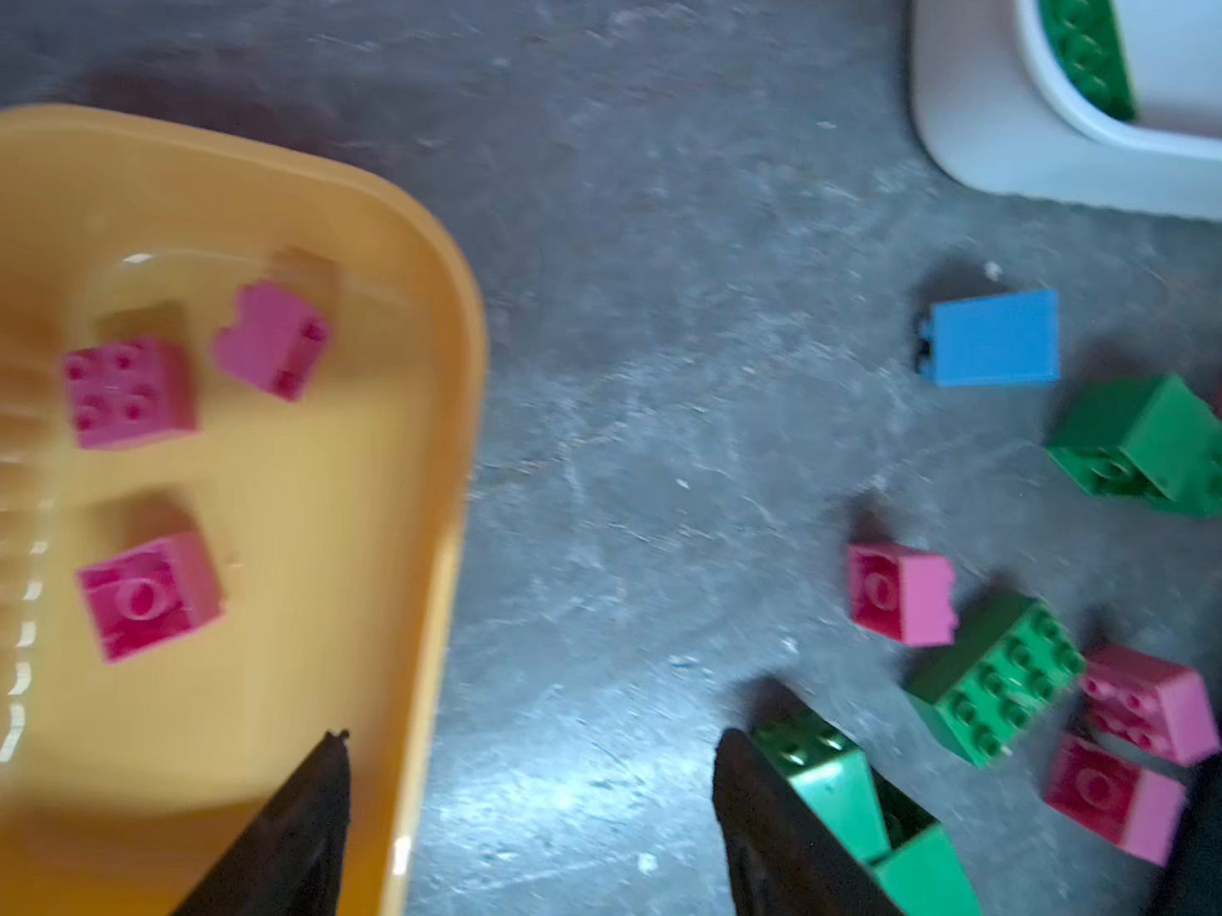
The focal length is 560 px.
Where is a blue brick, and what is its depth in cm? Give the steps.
Position in the image: (990, 338)
Edges: (987, 297), (990, 385)
Size in pixels = sqrt((990 - 987)^2 + (385 - 297)^2) = 88 px
Actual size: about 3.4 cm
Distance = focal length * actual size / size in pixels = 560 * 3.4 / 88 = 21.6 cm
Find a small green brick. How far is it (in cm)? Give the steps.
Position in the image: (984, 685)
Edges: (933, 734), (1054, 616)
Size in pixels = sqrt((1054 - 933)^2 + (734 - 616)^2) = 169 px
Actual size: about 6.7 cm
Distance = focal length * actual size / size in pixels = 560 * 6.7 / 169 = 22.2 cm
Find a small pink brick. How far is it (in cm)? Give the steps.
Position in the image: (269, 349)
Edges: (249, 383), (295, 295)
Size in pixels = sqrt((295 - 249)^2 + (383 - 295)^2) = 99 px
Actual size: about 3.1 cm
Distance = focal length * actual size / size in pixels = 560 * 3.1 / 99 = 17.5 cm
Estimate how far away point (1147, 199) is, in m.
0.237
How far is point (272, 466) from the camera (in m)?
0.216
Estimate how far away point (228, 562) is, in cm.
21.3
